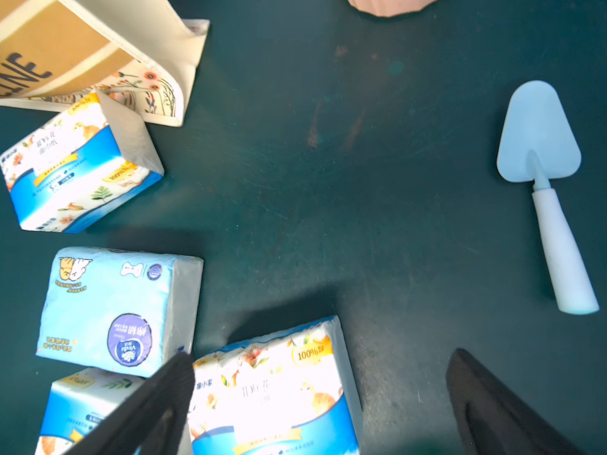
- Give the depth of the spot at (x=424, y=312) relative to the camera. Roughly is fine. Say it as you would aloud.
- eleven inches
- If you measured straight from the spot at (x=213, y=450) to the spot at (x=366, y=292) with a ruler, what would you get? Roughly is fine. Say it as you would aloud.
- seven inches
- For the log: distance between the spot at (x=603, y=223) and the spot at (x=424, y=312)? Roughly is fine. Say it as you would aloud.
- seven inches
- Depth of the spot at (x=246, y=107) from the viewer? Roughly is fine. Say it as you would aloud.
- thirteen inches
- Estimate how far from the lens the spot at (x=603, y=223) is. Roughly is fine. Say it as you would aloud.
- ten inches
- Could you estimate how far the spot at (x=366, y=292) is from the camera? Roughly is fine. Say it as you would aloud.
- eleven inches
